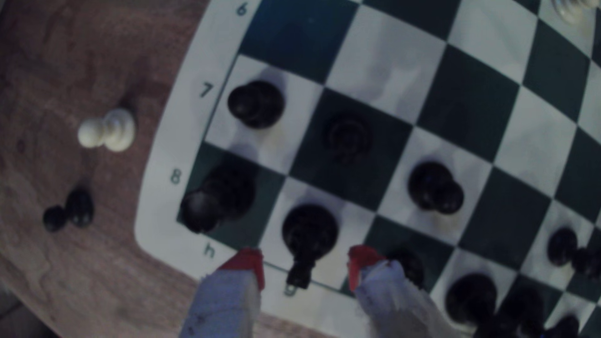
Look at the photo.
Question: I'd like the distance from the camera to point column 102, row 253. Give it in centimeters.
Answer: Around 15.4 cm.

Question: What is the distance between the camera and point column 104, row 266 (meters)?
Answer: Around 0.155 m.

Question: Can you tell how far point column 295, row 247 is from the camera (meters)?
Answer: Around 0.126 m.

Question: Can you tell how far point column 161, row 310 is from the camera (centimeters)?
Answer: Around 15.6 cm.

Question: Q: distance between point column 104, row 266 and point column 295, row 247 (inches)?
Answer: Around 4.0 in.

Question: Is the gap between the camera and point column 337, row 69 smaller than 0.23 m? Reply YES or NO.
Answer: YES.

